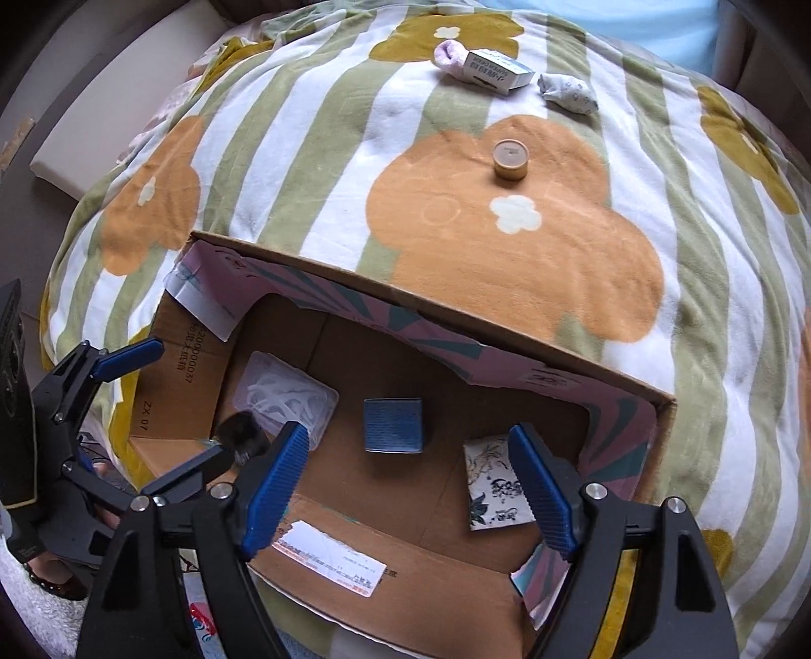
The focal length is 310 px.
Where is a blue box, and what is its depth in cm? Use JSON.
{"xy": [393, 422], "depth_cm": 19.1}
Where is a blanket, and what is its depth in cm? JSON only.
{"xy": [649, 246], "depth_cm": 19.9}
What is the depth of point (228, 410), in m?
0.25
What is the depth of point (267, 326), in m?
0.26
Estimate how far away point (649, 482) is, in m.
0.10
